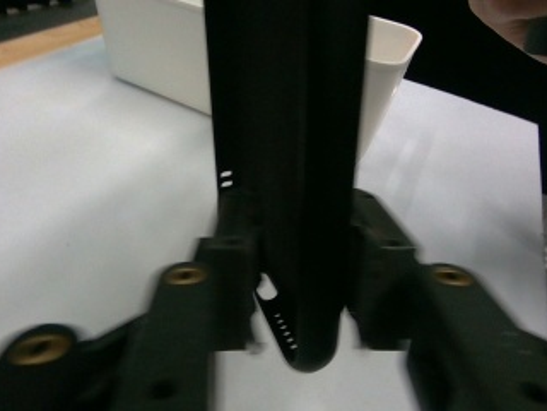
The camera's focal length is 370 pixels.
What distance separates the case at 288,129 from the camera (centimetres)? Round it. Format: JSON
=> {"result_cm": 7}
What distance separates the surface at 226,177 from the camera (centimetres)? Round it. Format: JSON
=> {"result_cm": 16}
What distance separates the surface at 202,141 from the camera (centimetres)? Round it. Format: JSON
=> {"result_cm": 31}
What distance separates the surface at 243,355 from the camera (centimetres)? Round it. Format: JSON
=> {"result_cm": 19}
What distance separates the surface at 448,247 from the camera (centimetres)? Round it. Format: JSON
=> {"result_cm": 27}
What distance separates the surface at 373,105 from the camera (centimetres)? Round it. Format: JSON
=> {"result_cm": 27}
